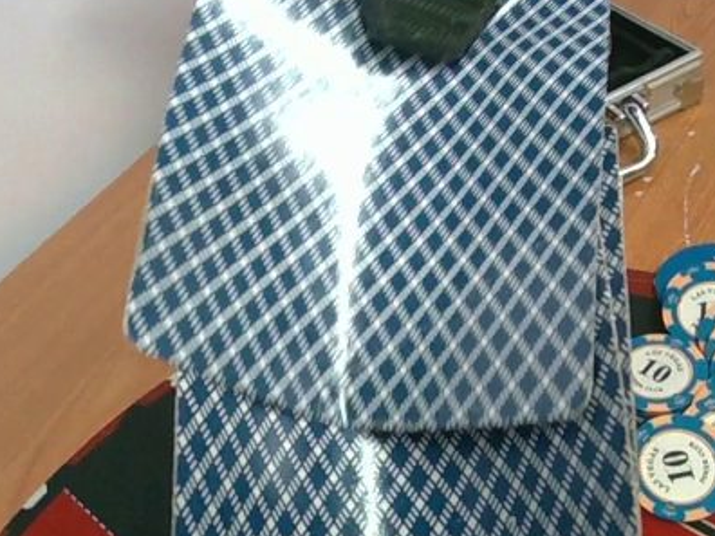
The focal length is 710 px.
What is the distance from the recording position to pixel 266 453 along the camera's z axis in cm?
7.2

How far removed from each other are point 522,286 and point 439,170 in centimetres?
1.7

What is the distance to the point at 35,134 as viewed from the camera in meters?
0.575

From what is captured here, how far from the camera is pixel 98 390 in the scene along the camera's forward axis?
41.8 centimetres

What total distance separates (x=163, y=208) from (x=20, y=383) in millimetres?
427

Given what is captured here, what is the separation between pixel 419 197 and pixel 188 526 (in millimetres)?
43

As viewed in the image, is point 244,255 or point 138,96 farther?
point 138,96

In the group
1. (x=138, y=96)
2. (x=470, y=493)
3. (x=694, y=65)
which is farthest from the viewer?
(x=138, y=96)

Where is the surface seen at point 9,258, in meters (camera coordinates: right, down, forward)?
(-0.279, -0.007, 0.579)

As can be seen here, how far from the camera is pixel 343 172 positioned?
0.269 ft

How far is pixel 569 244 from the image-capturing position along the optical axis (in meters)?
0.075

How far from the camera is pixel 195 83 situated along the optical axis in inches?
3.32

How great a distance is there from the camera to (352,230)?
0.080 metres

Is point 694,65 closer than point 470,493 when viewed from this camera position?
No

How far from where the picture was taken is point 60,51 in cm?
57.8

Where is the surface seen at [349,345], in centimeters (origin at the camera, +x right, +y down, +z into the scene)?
(-0.1, 0.8, 7.5)

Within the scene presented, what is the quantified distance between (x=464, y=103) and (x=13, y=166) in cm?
56.0

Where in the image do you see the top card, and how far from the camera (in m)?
(376, 195), 0.081 m
